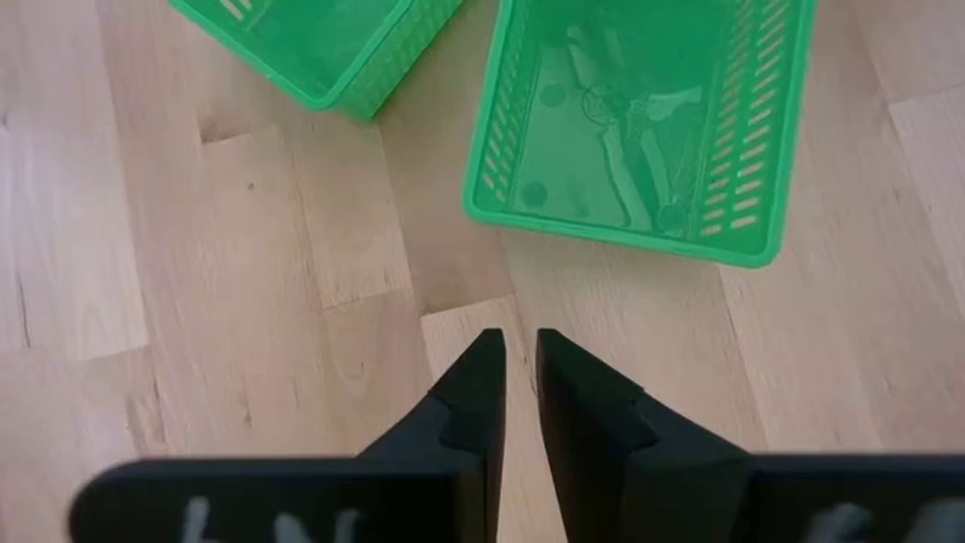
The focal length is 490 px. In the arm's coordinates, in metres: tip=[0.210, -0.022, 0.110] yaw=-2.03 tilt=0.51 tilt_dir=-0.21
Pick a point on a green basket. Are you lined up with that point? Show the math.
Green basket: at (641, 106)
Where the gripper would land: (539, 345)
Offset right in the image ~ 0.050 m
Offset up in the image ~ 0.114 m
Image right, in the arm's axes = (cos(yaw), sin(yaw)) = (cos(-2.03), sin(-2.03)) = (-0.443, -0.896)
Image up, in the arm's axes = (-sin(yaw), cos(yaw)) = (0.896, -0.443)
Move = offset right * image right + offset up * image up = 0.050 * (-0.443, -0.896) + 0.114 * (0.896, -0.443) = (0.080, -0.095) m
Target = tip + move = (0.210, -0.022) + (0.080, -0.095) = (0.290, -0.117) m
Length of the move = sqrt(0.080**2 + (-0.095)**2) = 0.124 m
Lined up (within 0.02 m)? 0.124 >= 0.02, so no
